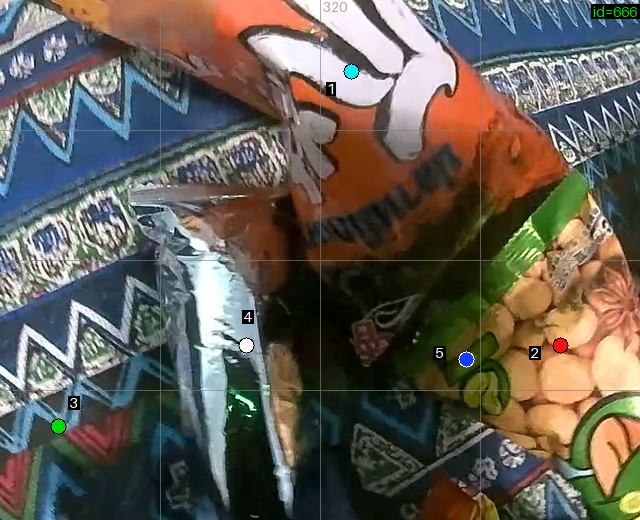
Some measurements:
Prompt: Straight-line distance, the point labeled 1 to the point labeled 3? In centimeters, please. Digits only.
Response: 11.9

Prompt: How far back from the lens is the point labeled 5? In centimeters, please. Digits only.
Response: 11.8

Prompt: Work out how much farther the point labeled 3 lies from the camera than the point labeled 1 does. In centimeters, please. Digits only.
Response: 2.5

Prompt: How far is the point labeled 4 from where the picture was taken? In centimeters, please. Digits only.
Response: 9.8

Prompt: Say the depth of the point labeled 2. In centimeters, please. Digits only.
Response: 9.9

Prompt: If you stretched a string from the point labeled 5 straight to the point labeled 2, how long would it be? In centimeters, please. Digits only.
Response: 2.9

